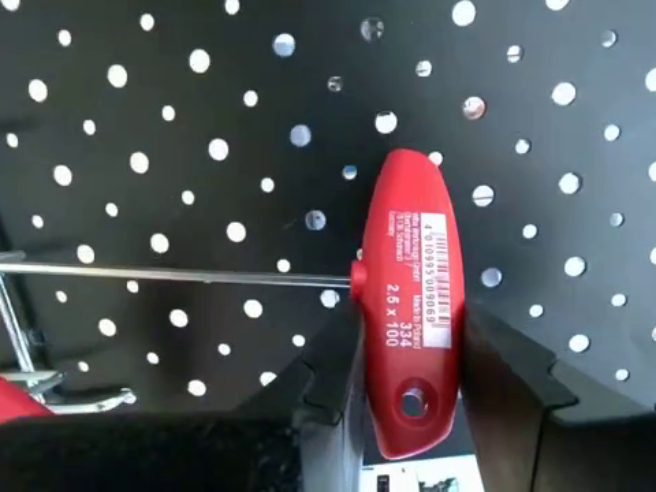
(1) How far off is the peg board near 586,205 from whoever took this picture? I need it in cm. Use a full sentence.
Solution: From where the picture was taken, the peg board near 586,205 is about 12.2 centimetres away.
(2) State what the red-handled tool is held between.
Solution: the gripper's fingers
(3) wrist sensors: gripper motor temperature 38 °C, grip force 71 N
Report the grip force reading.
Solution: 71 N
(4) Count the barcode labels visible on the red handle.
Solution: one
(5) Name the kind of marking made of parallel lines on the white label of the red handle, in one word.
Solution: barcode
